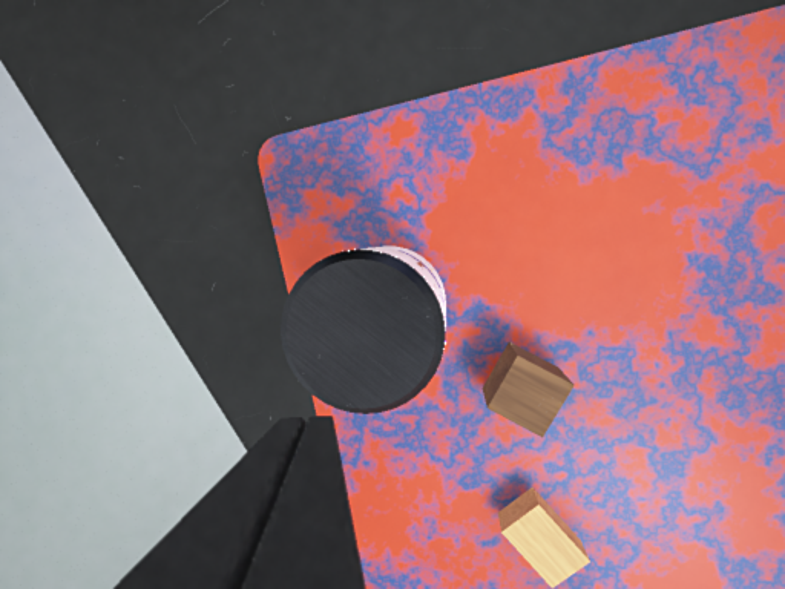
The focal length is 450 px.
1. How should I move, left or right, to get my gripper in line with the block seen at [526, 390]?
right
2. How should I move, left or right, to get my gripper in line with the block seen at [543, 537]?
right
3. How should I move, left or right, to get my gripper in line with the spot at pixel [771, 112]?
right
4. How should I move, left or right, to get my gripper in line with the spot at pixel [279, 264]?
left
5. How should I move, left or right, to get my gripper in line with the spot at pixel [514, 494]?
right
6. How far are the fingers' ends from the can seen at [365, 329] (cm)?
10.3 cm
